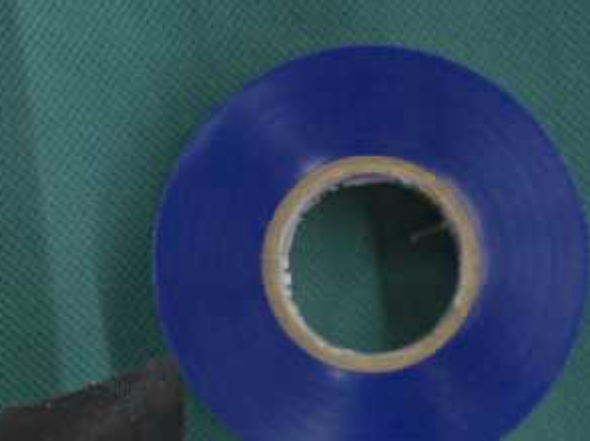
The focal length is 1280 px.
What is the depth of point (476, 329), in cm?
21.8
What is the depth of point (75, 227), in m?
0.24
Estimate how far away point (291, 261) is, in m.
0.24
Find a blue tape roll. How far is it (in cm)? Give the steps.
Location: (334, 417)
Opposite edges: (155, 263), (586, 263)
Size in pixels = 586 − 155 = 431 px
True size ≈ 7.4 cm
Distance from the camera = focal length × true size / size in pixels = 1280 × 7.4 / 431 = 22.0 cm
